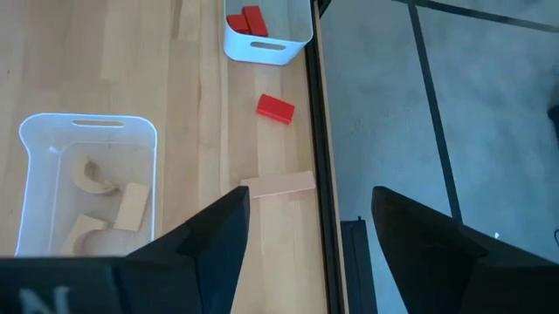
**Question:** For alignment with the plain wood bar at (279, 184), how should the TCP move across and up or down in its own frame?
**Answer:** 0.012 m to the left / 0.150 m down.

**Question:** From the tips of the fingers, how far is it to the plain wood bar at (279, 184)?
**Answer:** ~0.352 m.

